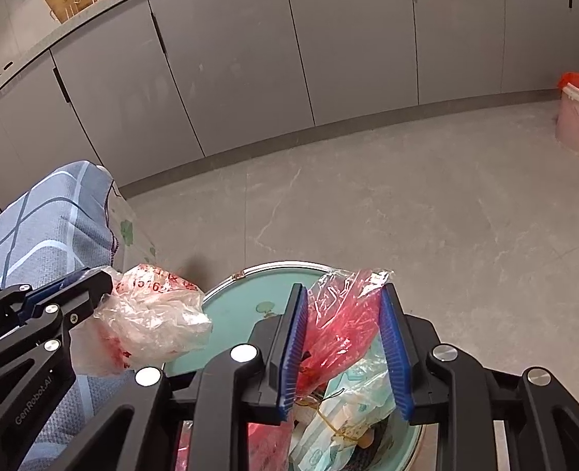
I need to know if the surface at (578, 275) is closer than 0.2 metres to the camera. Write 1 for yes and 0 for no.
0
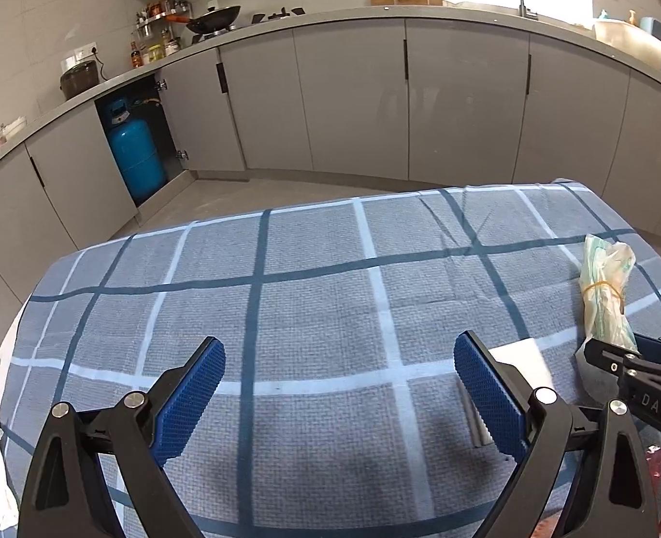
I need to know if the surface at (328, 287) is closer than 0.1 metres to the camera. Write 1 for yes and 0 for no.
0
